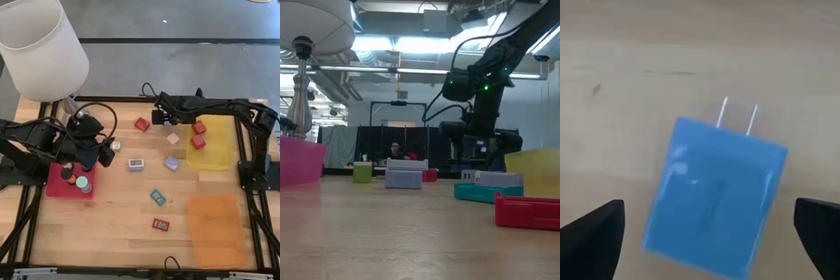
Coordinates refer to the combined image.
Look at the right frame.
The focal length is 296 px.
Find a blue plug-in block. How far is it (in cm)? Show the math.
Pixel: (714, 211)
Edges: (692, 266), (733, 132)
Size in the image = √((733 − 692)² + (266 − 132)²) = 140 px
Actual size ≈ 5.3 cm
Distance from the camera = focal length × actual size / size in the image = 296 × 5.3 / 140 = 11.2 cm
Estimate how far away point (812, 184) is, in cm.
13.4
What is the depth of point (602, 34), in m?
0.148
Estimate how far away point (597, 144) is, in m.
0.147
